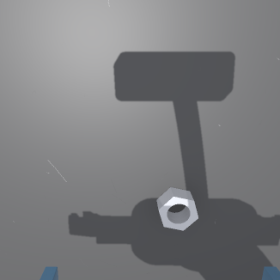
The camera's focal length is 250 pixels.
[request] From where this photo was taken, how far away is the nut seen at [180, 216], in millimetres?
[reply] 190 millimetres.
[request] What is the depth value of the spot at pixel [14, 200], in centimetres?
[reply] 19 centimetres.
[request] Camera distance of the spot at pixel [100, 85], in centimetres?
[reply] 16 centimetres.
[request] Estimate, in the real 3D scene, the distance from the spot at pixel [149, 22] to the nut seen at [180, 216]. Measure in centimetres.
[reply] 14 centimetres.
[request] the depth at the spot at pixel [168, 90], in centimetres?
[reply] 17 centimetres.
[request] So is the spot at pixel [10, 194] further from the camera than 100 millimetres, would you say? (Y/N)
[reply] Y.
